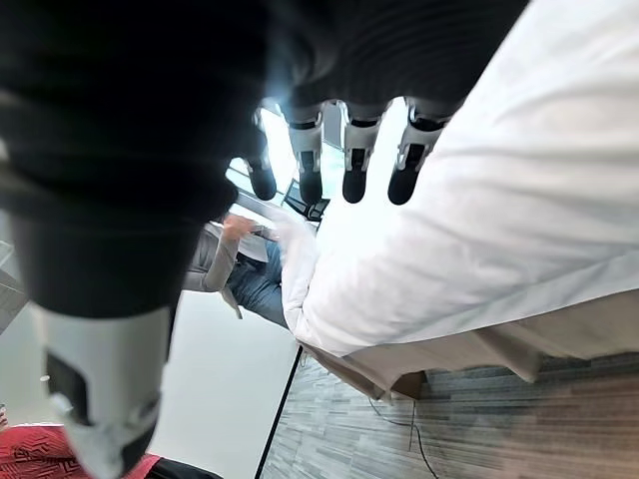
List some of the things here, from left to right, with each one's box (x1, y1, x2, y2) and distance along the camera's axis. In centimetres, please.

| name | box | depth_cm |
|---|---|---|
| white duvet | [279, 0, 639, 355] | 27.4 |
| beige bed skirt | [304, 290, 639, 398] | 37.5 |

